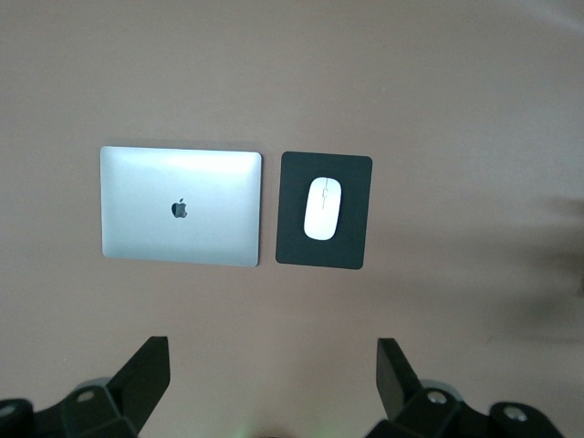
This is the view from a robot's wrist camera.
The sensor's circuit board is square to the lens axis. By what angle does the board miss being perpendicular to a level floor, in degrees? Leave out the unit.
82
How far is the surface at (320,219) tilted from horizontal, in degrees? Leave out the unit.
3
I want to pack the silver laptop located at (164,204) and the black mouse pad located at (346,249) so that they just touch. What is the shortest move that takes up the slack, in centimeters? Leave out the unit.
3
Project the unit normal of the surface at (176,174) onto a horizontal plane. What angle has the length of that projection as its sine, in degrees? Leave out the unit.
1
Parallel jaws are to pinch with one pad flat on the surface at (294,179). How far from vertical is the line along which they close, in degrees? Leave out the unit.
0
